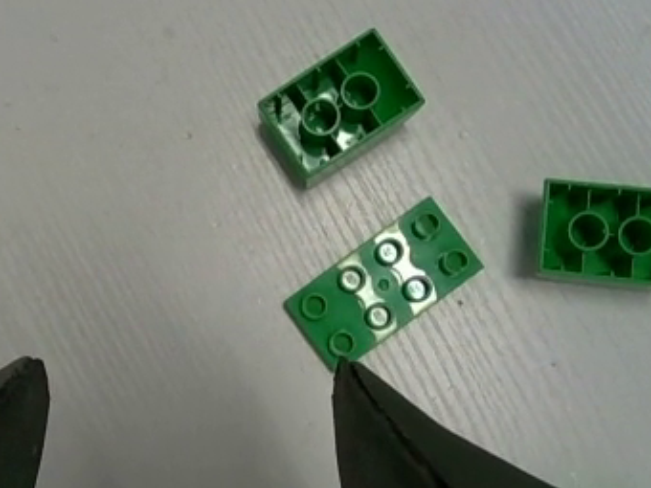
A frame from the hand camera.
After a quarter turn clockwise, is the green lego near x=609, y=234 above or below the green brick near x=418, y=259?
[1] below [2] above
[1]
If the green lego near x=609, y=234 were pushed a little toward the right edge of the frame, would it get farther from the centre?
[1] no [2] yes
[2]
